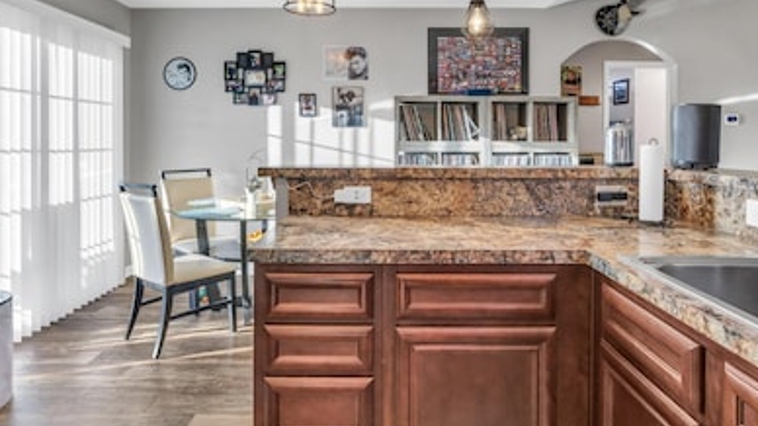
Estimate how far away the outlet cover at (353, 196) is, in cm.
221.1
